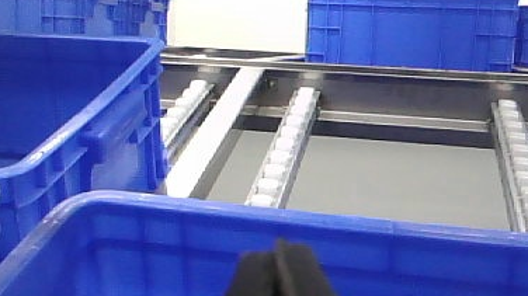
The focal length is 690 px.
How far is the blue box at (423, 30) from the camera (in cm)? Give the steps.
Physical size ≈ 42.0 cm
Endpoints: (308, 27), (516, 33)
Size in the image = √((516 − 308)² + (33 − 27)²) = 208 px
Distance = focal length × physical size / size in the image = 690 × 42.0 / 208 = 139.3 cm
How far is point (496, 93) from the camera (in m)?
1.057
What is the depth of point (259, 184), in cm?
81.6
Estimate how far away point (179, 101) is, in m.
1.043
